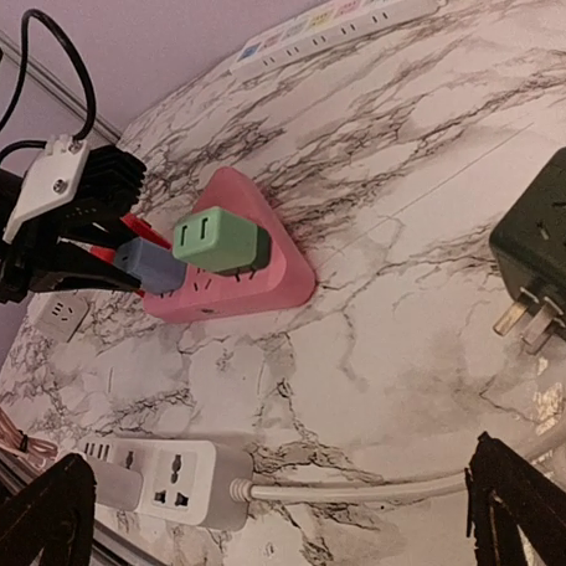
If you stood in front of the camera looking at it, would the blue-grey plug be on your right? yes
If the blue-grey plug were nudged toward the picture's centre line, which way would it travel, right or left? right
